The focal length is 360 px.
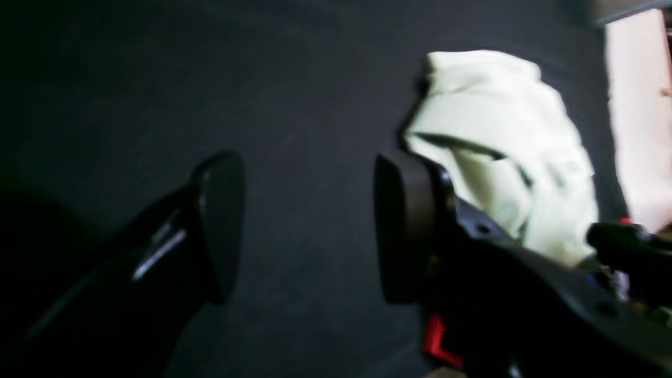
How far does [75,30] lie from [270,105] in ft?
0.293

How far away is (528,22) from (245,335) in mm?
438

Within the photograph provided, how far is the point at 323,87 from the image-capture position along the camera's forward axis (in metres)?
0.215

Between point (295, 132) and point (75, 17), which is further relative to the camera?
point (295, 132)

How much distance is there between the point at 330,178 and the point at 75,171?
12.4 centimetres

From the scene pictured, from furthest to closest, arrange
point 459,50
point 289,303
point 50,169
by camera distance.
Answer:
point 459,50 > point 289,303 > point 50,169

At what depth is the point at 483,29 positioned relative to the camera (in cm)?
34.6

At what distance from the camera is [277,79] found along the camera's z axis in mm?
196

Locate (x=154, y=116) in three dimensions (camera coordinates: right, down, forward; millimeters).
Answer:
(-79, -32, 152)

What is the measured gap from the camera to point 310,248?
0.644 ft

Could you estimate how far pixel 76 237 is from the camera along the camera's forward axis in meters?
0.129

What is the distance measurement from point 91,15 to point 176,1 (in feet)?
0.128

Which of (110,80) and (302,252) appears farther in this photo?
(302,252)

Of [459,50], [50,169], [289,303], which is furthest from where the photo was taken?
[459,50]

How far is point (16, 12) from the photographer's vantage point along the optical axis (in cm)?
12.6

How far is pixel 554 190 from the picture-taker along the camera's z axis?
0.318 m

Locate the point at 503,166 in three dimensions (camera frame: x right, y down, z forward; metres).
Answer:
(0.125, -0.017, 0.273)

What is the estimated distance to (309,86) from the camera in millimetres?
208

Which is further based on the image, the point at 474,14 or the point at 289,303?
the point at 474,14

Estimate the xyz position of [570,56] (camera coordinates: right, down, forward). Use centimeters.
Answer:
(30.4, -17.2, 47.8)

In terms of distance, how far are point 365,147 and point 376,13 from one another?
3.90 inches

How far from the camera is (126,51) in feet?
0.485

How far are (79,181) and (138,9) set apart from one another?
0.081 meters
